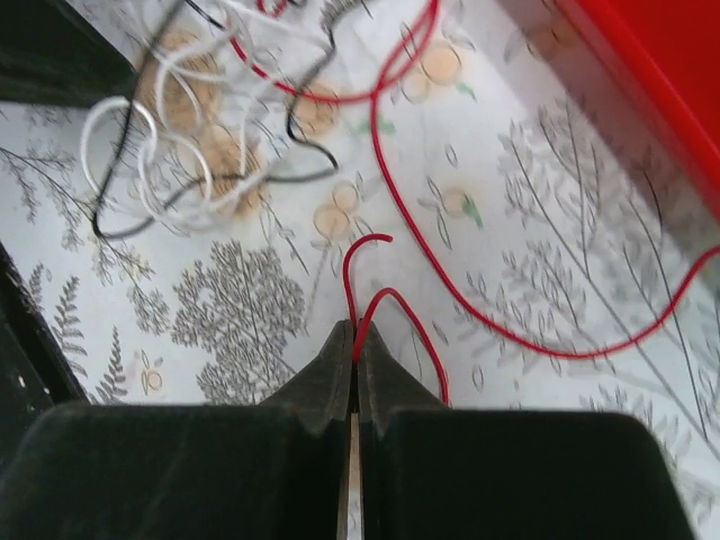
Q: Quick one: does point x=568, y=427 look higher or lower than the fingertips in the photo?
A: Point x=568, y=427 is lower in the photo.
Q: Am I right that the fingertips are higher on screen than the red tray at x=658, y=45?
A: No.
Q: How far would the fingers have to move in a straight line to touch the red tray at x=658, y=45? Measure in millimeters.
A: Right now, the red tray is 109 millimeters from the gripper tips.
